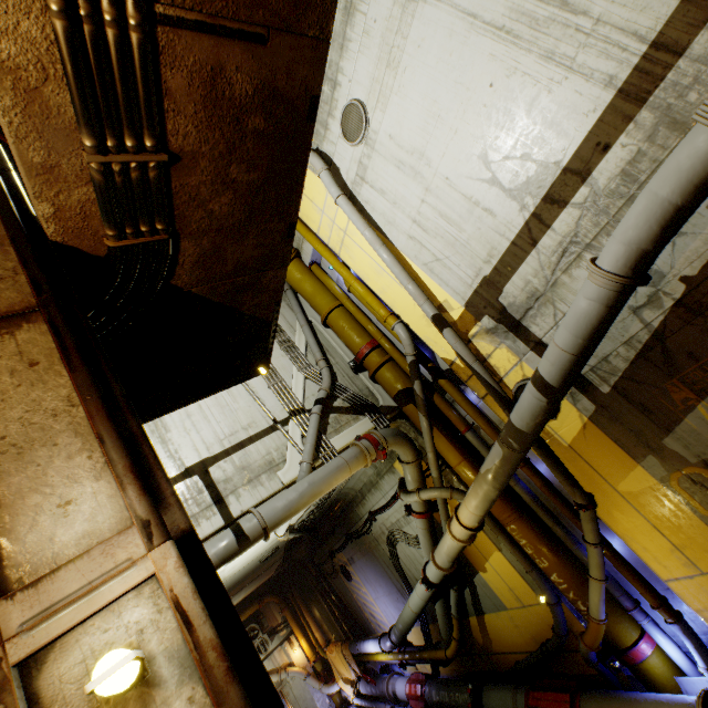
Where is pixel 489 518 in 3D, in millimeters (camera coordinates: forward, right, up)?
(8070, 3089, -3745)

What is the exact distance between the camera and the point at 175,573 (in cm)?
133

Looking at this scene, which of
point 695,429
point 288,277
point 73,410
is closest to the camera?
point 73,410

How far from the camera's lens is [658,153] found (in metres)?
4.19

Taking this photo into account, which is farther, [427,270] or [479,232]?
[427,270]

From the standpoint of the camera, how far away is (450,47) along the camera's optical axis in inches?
216

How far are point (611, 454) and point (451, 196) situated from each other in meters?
5.10

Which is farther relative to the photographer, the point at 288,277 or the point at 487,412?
the point at 288,277

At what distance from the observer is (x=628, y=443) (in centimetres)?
552

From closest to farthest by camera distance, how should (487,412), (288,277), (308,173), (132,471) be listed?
(132,471) → (487,412) → (308,173) → (288,277)

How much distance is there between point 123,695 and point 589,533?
23.6 ft

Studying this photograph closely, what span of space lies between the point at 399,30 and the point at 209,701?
8.28 meters

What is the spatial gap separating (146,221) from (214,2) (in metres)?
1.38

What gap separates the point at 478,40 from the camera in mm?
5176

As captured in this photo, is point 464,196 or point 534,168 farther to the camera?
point 464,196

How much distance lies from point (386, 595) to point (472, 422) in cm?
1018

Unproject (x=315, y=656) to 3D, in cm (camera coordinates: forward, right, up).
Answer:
(1925, -208, -1645)

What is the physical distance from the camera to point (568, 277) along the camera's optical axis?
5.36 metres

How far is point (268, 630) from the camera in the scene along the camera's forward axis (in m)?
19.9

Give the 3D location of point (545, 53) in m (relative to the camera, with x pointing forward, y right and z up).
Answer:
(4.65, 2.52, 3.95)

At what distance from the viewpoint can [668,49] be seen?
386 centimetres

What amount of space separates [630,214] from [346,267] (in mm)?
6371

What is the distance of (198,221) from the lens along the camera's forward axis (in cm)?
291
